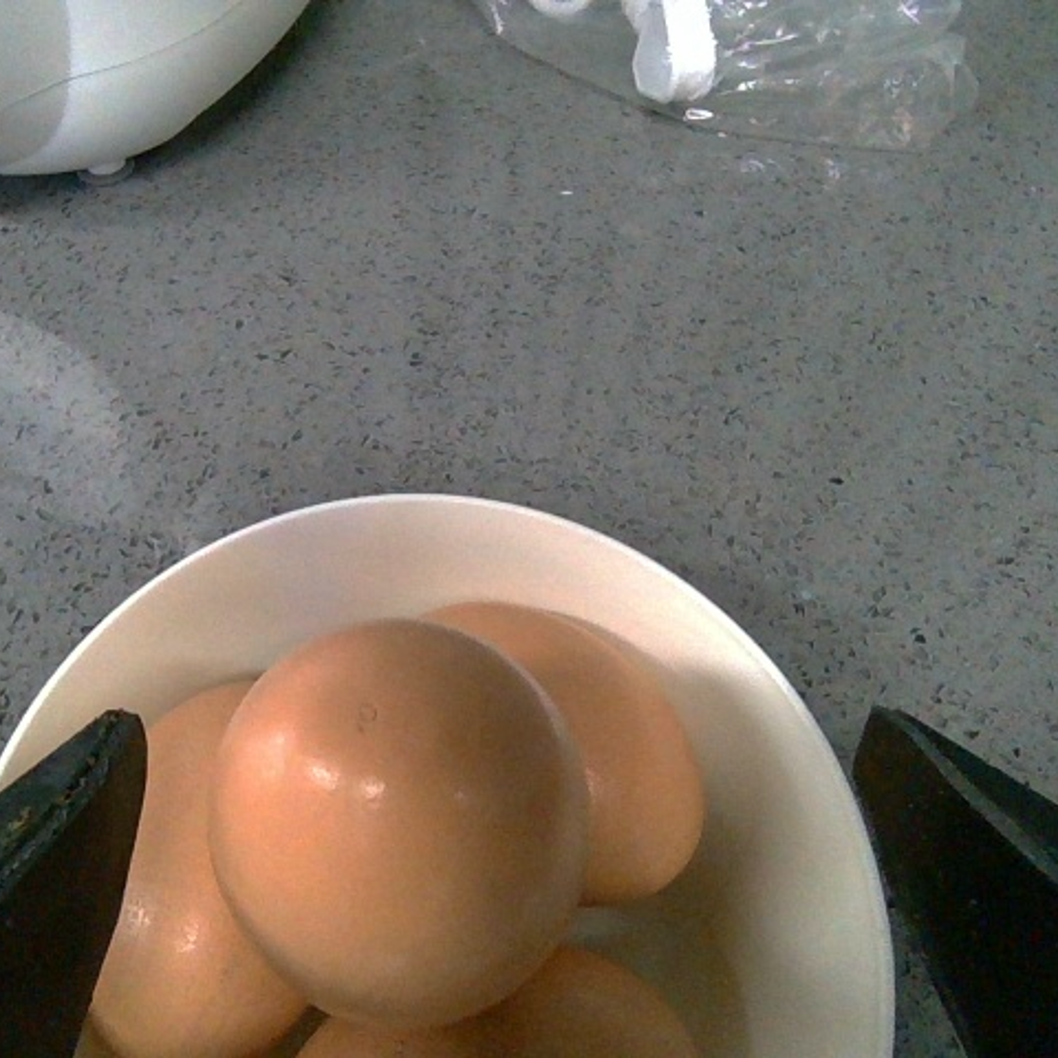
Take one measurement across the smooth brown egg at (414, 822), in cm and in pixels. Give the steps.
True size ≈ 4.1 cm
Edges: (210, 822), (585, 822)
Size in the image = 585 − 210 = 375 px
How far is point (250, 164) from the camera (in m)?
0.29
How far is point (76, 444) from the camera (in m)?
0.22
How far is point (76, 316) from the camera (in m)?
0.25
